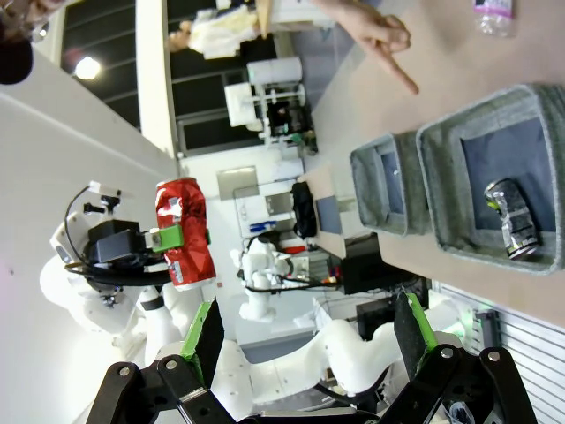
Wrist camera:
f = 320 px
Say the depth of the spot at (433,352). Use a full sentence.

The distance from the camera to the spot at (433,352) is 9.3 centimeters.

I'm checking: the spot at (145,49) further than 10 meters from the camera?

No

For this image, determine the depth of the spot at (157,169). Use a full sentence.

The camera is separated from the spot at (157,169) by 463.6 centimeters.

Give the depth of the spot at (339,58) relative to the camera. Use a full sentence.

From the viewpoint of this photo, the spot at (339,58) is 297.5 centimeters away.

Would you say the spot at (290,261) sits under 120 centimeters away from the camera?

No

